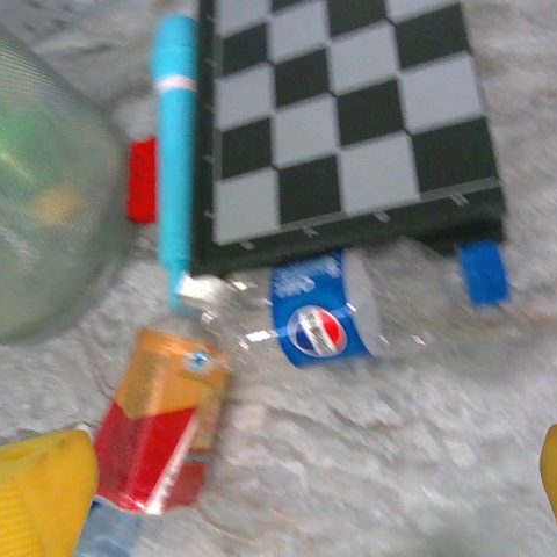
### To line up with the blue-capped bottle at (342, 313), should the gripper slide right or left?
right

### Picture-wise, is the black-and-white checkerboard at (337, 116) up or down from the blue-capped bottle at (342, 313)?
up

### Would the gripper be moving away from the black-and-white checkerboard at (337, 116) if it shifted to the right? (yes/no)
no

